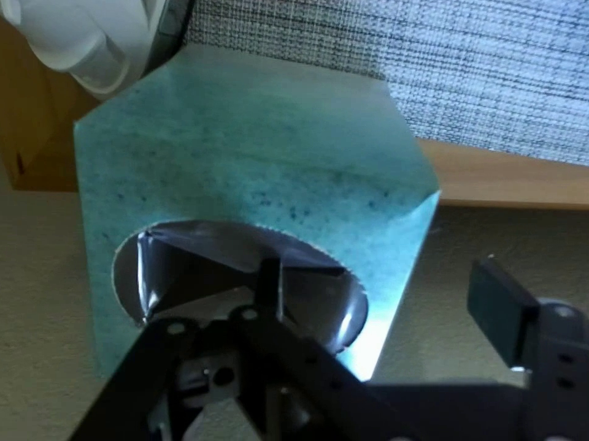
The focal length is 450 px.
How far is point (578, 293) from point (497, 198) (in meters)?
0.112

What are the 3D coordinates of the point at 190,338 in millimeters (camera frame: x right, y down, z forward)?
(-25, 28, 108)

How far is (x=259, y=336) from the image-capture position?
0.109 m

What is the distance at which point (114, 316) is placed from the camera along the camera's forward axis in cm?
16.7

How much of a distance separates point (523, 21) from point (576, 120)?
0.063 m

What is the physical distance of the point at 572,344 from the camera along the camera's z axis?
0.326ft

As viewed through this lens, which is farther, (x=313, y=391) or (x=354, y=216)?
(x=354, y=216)

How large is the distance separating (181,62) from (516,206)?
0.206m

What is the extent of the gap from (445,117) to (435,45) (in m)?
0.039

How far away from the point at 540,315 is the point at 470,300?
0.145ft

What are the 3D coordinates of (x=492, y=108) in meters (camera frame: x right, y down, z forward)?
(0.108, -0.061, 0.246)

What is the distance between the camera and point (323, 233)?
0.141 m

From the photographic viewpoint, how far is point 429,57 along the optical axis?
0.780 ft

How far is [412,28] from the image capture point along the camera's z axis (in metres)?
0.232

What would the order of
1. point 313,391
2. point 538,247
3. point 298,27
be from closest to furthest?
1. point 313,391
2. point 298,27
3. point 538,247

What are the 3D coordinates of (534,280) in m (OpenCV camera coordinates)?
(0.173, 0.043, 0.326)

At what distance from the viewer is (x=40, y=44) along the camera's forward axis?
173 mm

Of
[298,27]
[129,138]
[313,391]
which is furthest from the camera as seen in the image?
[298,27]

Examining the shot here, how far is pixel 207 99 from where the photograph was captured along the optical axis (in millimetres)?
161

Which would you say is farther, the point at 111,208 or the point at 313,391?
the point at 111,208

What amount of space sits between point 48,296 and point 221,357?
9.86 inches

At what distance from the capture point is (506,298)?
136 mm

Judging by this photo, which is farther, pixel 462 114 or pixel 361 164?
pixel 462 114
